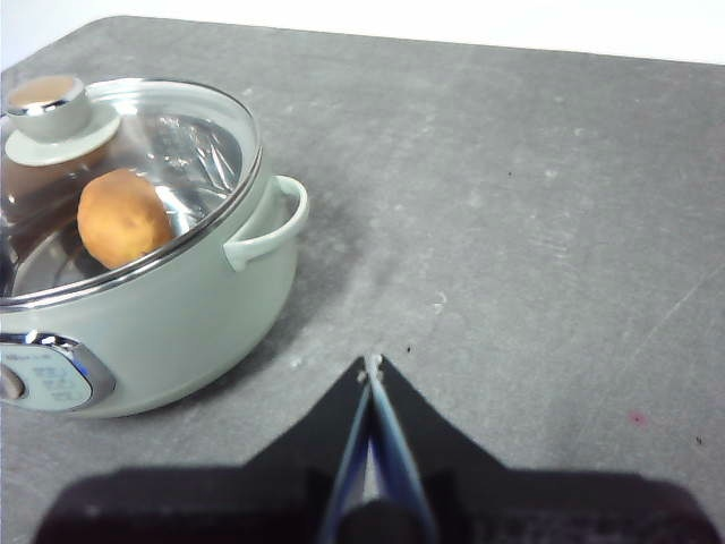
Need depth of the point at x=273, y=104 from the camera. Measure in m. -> 0.658 metres
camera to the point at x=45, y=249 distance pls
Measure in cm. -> 40.8 centimetres
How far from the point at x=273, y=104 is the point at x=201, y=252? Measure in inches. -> 16.4 inches
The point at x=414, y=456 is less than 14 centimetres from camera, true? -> yep
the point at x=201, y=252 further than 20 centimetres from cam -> yep
